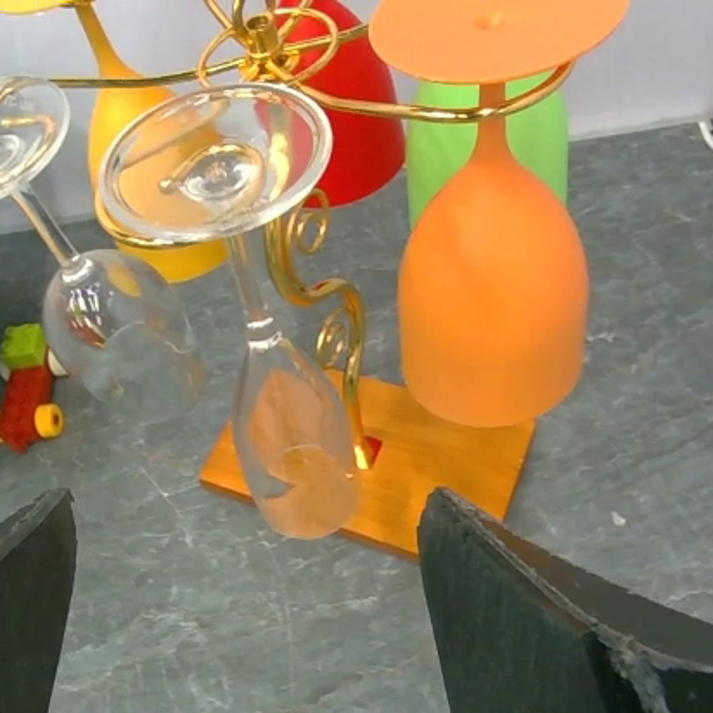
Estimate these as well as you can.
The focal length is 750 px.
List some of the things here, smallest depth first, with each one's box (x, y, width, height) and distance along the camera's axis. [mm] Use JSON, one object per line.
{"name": "clear wine glass", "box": [99, 83, 261, 455], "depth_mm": 224}
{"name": "orange plastic goblet", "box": [370, 0, 258, 427], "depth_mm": 277}

